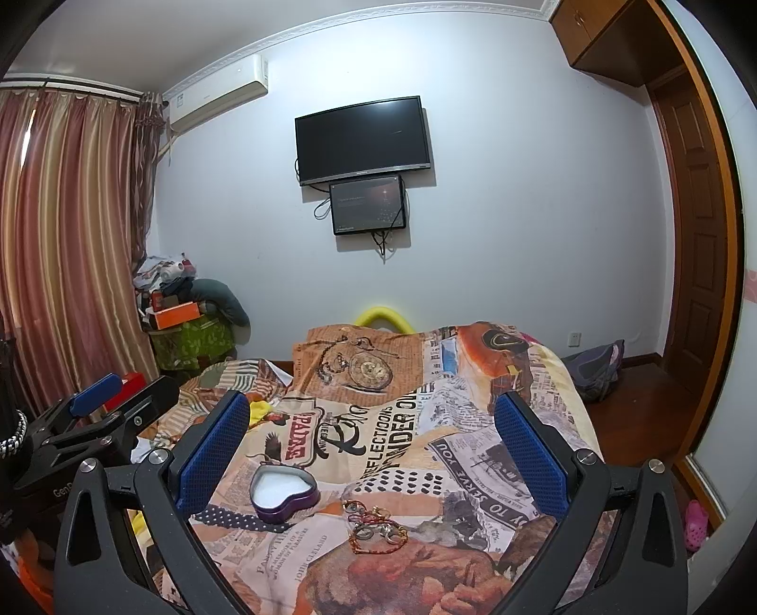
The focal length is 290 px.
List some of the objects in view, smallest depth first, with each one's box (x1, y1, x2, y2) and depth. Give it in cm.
1. purple heart-shaped box: [250, 465, 320, 525], 35.3 cm
2. gray bag: [562, 339, 624, 402], 124.2 cm
3. white air conditioner: [170, 54, 268, 134], 130.7 cm
4. black wall-mounted television: [295, 97, 431, 185], 136.7 cm
5. orange box: [154, 302, 201, 330], 140.4 cm
6. small black monitor: [330, 175, 406, 236], 148.3 cm

